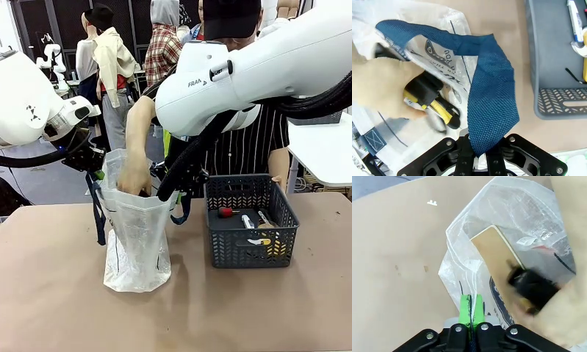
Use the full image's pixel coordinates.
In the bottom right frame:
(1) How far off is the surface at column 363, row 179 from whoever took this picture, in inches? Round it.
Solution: Its depth is about 46 inches.
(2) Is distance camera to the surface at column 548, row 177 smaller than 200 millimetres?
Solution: No
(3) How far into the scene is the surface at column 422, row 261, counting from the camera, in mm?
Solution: I'd estimate 366 millimetres.
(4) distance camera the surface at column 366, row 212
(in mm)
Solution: Maybe 350 millimetres.
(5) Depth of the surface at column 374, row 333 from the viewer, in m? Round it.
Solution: Roughly 0.34 metres.
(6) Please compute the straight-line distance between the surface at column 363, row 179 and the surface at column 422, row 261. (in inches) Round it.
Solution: Roughly 49 inches.
